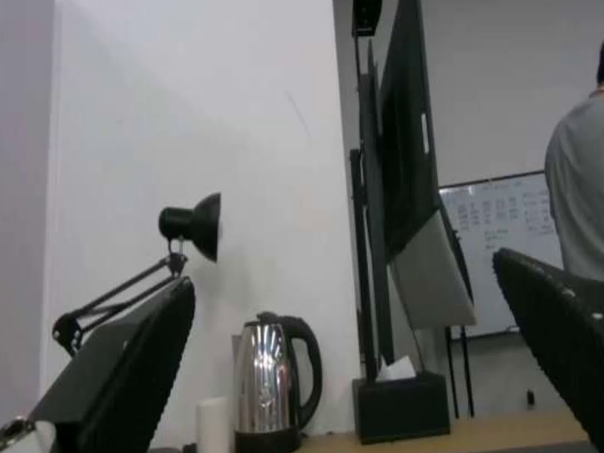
Work out how far the point at (98,289) is from the camera's viewpoint. Estimated at 39.1 inches.
Which is the more distant of the point at (547,17) and the point at (101,18)? Farther: the point at (547,17)
distance from camera to the point at (408,73)? Its depth is about 39.7 inches.
Distance of the point at (152,137) from the lens? Looks like 41.7 inches.
Depth difference? the point at (451,62) vs. the point at (382,146). Roughly 82.1 inches.
